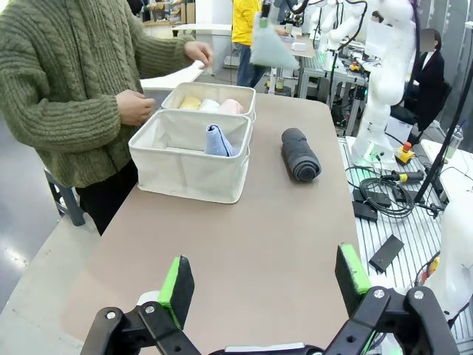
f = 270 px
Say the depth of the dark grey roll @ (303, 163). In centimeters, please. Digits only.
70.1
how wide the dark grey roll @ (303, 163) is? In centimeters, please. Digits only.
7.8
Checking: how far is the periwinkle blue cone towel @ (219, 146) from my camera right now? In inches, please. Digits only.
23.4
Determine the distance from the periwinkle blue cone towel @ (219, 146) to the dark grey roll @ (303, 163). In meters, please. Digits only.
0.245
